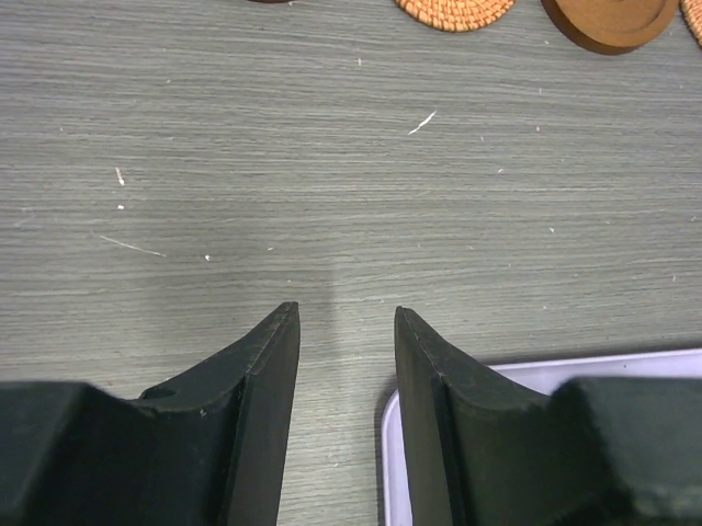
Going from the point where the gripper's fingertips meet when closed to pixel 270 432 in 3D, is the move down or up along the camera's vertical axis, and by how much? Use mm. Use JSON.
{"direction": "down", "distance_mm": 20}

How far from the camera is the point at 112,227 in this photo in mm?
241

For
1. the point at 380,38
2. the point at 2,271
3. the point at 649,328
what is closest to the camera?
the point at 2,271

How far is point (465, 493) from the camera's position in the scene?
0.07m

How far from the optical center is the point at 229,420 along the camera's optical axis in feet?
0.21

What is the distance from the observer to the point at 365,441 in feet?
0.85

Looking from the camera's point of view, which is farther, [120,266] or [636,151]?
[636,151]

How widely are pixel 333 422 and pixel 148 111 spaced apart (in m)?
0.21

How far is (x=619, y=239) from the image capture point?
0.983 feet

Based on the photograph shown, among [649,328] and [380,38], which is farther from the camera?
[649,328]

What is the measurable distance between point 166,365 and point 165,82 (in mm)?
164

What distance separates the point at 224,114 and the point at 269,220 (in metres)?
0.07

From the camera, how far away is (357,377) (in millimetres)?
261

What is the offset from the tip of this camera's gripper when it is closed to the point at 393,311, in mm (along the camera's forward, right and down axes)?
(118, 28, 12)

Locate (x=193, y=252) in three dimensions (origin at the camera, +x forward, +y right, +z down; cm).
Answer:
(24.8, -9.1, -0.7)

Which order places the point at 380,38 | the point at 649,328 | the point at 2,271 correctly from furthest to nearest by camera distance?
the point at 649,328 > the point at 380,38 > the point at 2,271

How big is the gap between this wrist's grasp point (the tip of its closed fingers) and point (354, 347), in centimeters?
11.7

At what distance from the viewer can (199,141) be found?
0.25 m

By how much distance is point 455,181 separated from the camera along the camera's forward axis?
0.28 metres

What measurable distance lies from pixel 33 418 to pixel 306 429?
237 mm

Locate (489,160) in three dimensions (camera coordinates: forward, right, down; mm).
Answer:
(285, 92, -69)

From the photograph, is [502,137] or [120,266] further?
[502,137]

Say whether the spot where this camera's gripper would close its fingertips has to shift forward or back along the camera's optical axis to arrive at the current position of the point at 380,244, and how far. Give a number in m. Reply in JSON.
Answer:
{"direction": "forward", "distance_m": 0.119}

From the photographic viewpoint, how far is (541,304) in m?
0.29

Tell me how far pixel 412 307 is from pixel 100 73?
0.23 meters

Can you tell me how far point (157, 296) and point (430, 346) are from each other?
0.625 ft

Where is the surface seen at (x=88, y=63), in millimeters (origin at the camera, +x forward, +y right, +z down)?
(244, -151, -116)
